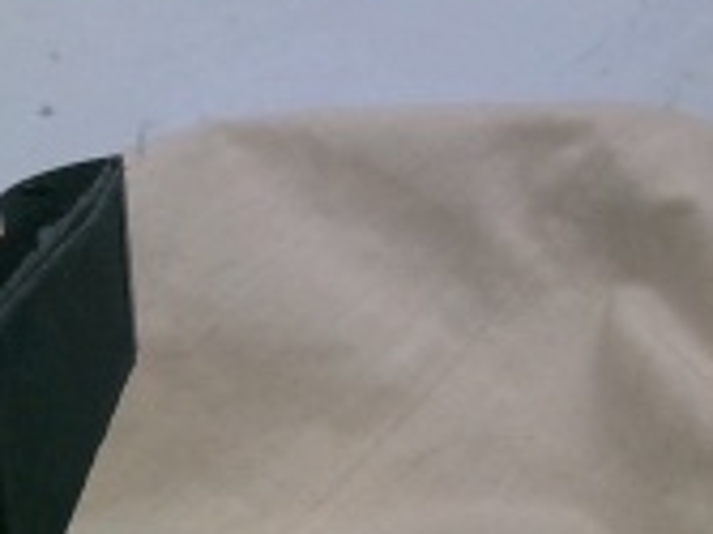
Which is further off, the spot at pixel (266, 506) or the spot at pixel (497, 6)? -> the spot at pixel (497, 6)
Taking the cloth at (446, 369) as the reference, how far behind it is the spot at pixel (676, 100) in depth? (Unit: inches) -> 4.0 inches behind.
Guess how far the spot at pixel (313, 489) is from the lens. (Unit: inches) -> Looks like 8.2 inches.
which one closer to camera, the spot at pixel (523, 155) or the spot at pixel (309, 523)? -> The spot at pixel (309, 523), by the look of it.
depth from camera for the spot at pixel (655, 44)
(Unit: inches) -> About 13.7 inches from the camera.
